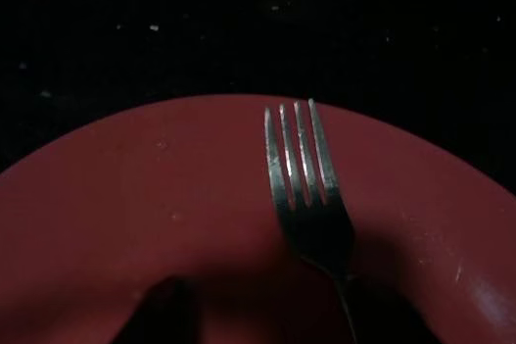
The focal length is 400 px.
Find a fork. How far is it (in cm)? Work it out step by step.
Location: (314, 221)
Edges: (286, 237), (349, 218)
Apparent span = √((349 - 286)² + (237 - 218)²) = 66 px
Real span ≈ 1.8 cm
Distance from the camera = focal length · real span / apparent span = 400 · 1.8 / 66 = 10.9 cm
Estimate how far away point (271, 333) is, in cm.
10.0
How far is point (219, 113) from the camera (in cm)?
11.7
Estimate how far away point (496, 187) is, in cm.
10.8
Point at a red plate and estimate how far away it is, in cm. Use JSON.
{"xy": [154, 193], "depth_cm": 11.1}
